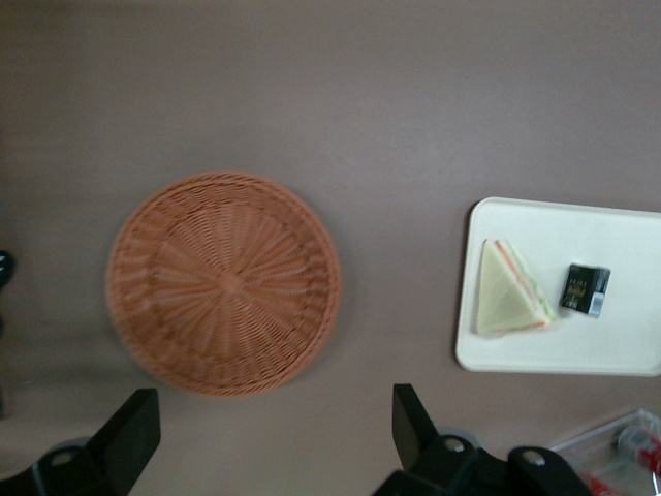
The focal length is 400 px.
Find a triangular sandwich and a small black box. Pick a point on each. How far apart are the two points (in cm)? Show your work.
Triangular sandwich: pixel (508, 292), depth ~ 55.8 cm
Small black box: pixel (586, 290), depth ~ 59.2 cm
Difference across the image ~ 13.1 cm
Depth difference = 59.2 - 55.8 = 3.4 cm
Total distance = sqrt(difference across the image**2 + depth difference**2) = sqrt(13.1**2 + 3.4**2) = 13.5 cm
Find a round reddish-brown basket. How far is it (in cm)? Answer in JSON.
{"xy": [224, 282], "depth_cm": 55.3}
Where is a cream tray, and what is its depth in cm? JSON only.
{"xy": [578, 346], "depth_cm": 64.7}
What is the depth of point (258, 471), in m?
0.60
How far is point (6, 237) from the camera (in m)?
0.53
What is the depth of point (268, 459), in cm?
59.8
